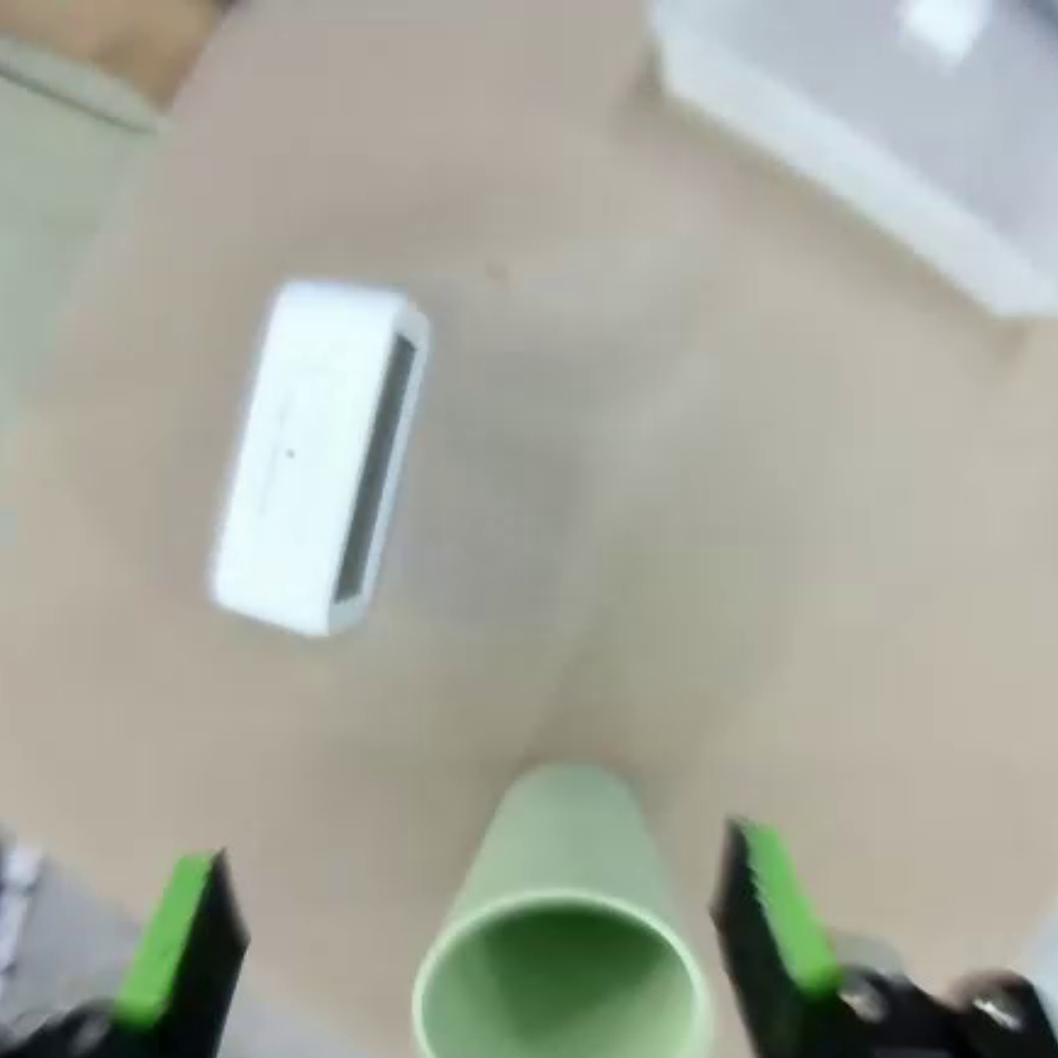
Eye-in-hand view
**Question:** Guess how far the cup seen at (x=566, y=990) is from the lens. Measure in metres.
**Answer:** 0.313 metres

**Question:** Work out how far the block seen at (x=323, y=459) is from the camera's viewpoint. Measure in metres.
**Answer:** 0.324 metres

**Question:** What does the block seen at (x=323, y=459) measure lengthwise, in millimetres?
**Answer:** 132 millimetres

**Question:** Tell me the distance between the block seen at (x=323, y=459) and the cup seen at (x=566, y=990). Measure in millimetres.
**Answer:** 222 millimetres

